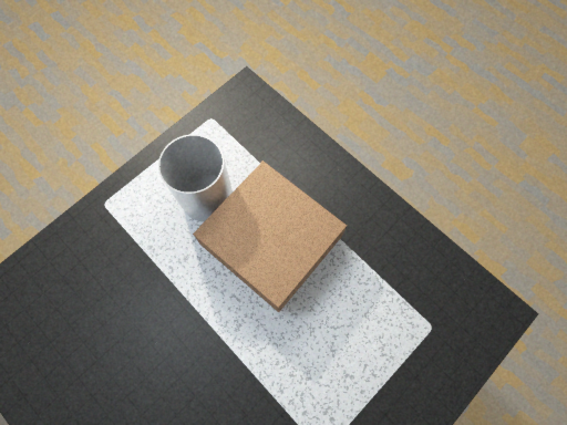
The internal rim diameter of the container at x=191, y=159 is 11.8 centimeters.
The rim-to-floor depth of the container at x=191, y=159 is 17.3 centimeters.
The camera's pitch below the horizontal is 70 deg.
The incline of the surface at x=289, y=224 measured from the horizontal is 0 deg.
